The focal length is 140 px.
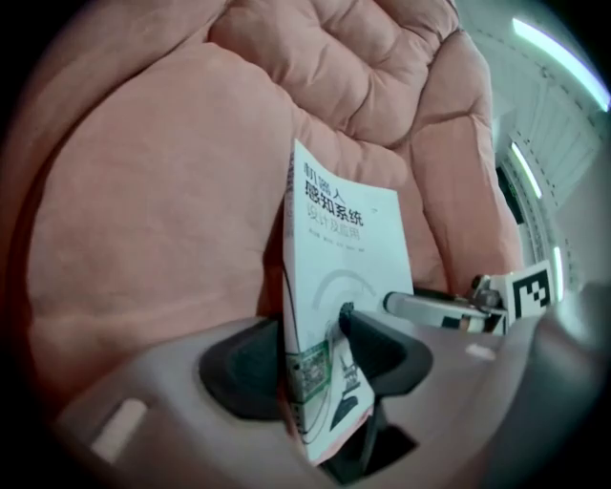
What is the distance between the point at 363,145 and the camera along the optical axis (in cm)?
20.2

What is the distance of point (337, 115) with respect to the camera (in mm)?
170

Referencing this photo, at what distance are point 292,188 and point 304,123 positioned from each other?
101 mm

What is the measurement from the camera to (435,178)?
0.187 meters

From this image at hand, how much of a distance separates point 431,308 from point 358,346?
0.265ft

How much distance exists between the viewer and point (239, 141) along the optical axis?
63mm

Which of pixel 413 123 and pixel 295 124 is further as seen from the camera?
pixel 413 123

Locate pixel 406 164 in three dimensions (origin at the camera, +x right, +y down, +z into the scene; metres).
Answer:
(0.166, -0.135, 0.207)

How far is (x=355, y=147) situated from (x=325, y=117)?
2.54 inches

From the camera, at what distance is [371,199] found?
0.175m

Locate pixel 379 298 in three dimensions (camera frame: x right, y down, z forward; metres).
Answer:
(0.072, 0.060, 0.138)

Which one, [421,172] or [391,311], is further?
[421,172]

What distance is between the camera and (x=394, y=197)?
7.88 inches

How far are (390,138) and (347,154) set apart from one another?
11.0 centimetres

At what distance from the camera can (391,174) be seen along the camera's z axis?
19.7cm

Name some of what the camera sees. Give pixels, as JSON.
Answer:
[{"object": "cover", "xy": [348, 249]}]

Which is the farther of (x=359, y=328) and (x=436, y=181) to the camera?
(x=436, y=181)

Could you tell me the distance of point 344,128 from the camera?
0.193 m
